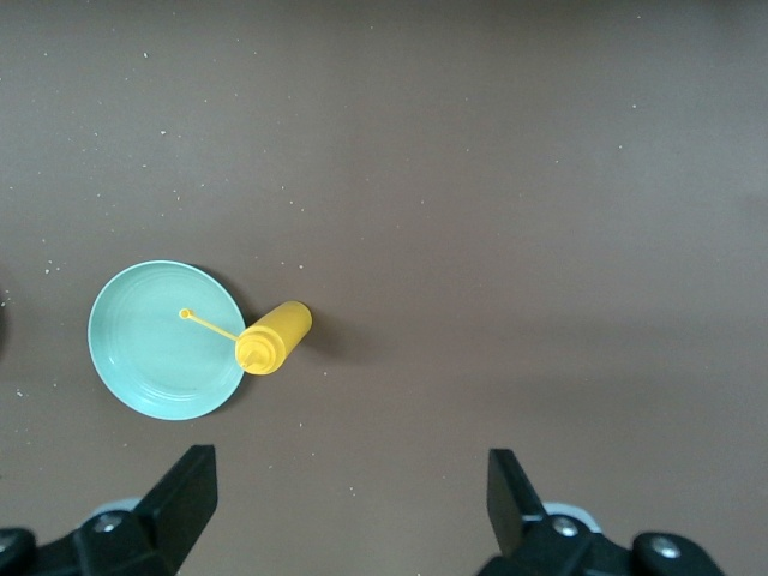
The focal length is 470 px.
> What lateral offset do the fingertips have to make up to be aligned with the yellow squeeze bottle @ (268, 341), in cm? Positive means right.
-9.6
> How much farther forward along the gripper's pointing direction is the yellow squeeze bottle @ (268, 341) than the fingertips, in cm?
26.4
